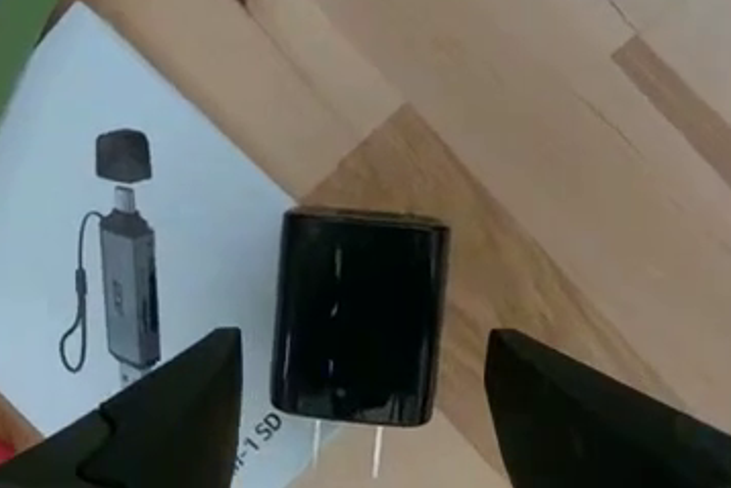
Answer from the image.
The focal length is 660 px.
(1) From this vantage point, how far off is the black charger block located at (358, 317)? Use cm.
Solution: Looks like 12.2cm.
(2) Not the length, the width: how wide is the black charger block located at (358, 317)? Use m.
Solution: Maybe 0.030m.
